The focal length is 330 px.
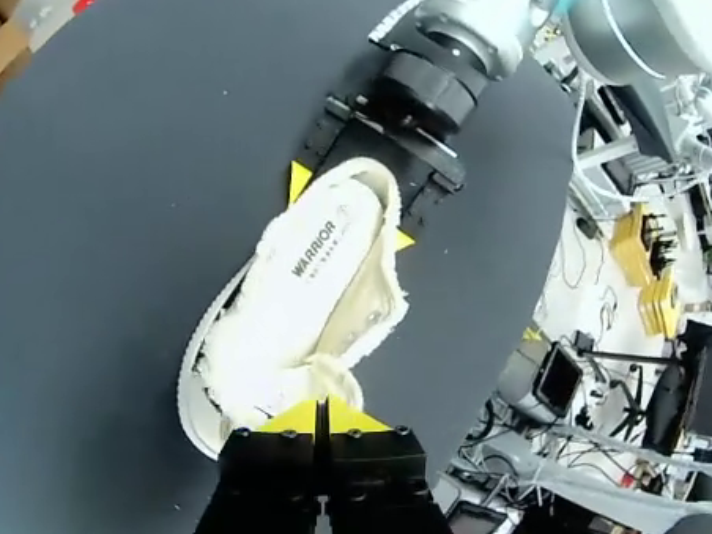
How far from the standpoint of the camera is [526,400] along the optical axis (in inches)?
36.25

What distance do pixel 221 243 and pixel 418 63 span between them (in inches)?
7.92

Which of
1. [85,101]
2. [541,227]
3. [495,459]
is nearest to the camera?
[85,101]

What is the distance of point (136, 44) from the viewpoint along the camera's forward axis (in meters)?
0.241

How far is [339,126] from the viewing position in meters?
0.257

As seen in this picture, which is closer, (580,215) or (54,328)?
(54,328)

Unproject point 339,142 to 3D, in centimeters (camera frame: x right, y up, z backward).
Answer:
(-1.4, 11.9, -30.2)

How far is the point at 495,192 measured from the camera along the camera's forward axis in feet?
1.183

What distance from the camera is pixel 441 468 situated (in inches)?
12.03

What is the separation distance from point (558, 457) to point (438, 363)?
3.956 feet

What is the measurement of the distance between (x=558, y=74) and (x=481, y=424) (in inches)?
73.76

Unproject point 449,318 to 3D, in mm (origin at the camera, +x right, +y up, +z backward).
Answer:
(94, -51, -321)

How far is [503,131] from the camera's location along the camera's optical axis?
381mm

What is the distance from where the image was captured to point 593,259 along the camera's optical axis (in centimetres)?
162.3

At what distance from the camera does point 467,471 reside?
0.982m

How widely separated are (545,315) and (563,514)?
3.052ft

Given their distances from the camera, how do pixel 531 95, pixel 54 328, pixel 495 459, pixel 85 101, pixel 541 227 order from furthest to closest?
pixel 495 459, pixel 531 95, pixel 541 227, pixel 85 101, pixel 54 328

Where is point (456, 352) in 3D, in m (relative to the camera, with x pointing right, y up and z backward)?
(0.103, -0.085, -0.321)

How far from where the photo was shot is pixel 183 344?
0.785 feet

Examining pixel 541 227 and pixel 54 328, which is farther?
pixel 541 227

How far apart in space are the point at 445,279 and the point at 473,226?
0.071 m

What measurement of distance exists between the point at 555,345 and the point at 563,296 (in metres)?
0.695

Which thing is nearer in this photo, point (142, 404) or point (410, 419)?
point (142, 404)
